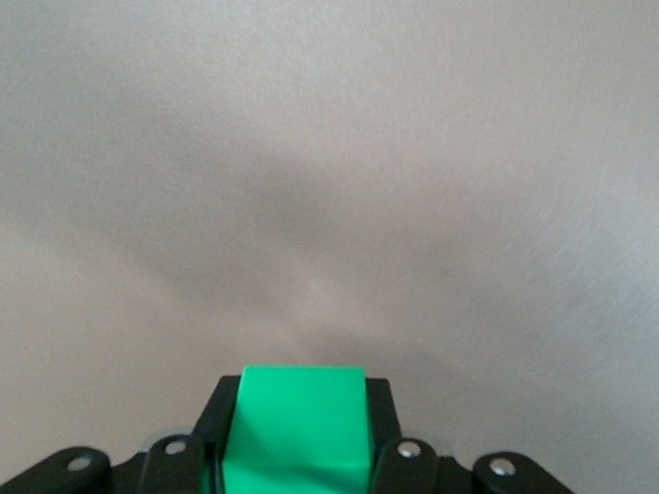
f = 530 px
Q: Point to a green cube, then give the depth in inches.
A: (x=297, y=455), 4.7 inches
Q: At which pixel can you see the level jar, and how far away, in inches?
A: I don't see any level jar in this image.
